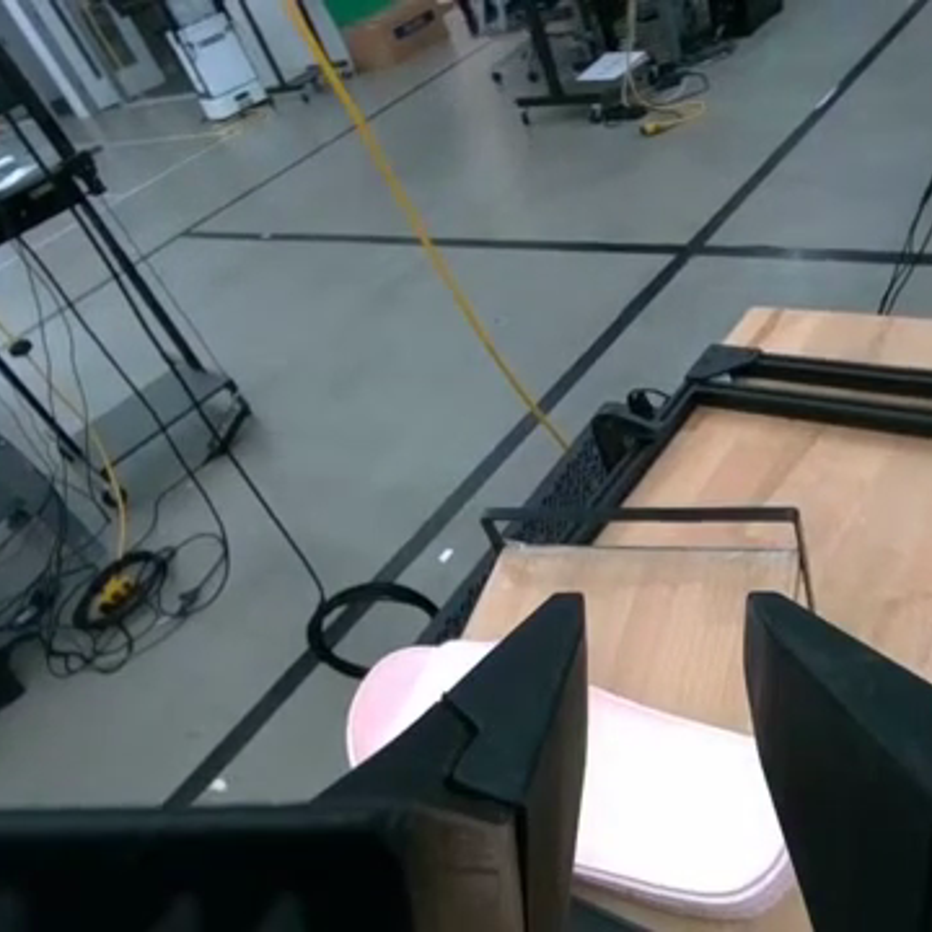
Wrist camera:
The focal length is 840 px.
### The pink slide at (676, 827) is to the right of the end effector, true?
Yes

### What's the forward offset of the pink slide at (676, 827) from the fingertips along the tool axis? [centimetres] Use a full sentence.
To be level with the pink slide at (676, 827), the gripper must still advance 30.5 cm.

### up or down in the cam view to aim at the pink slide at (676, 827)
Use a full sentence.
To be aimed dead at the pink slide at (676, 827), I should move in my camera view down.

